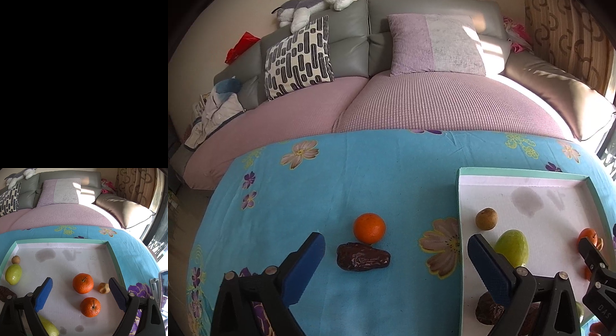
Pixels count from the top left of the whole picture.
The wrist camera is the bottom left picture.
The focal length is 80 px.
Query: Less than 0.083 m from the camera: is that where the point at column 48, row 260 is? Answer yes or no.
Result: no
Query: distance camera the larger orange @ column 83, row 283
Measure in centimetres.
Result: approximately 12.6 cm
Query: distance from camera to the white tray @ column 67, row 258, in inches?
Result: approximately 7.8 in
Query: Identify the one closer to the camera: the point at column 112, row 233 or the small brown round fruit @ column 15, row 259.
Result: the small brown round fruit @ column 15, row 259
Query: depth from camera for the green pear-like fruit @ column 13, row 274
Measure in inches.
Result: approximately 4.3 in
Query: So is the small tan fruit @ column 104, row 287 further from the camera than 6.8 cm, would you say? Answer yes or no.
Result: yes
